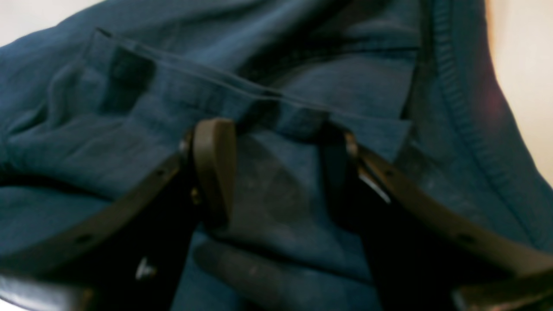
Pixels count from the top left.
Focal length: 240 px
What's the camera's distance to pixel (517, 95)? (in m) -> 0.111 meters
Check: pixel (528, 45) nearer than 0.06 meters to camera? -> no
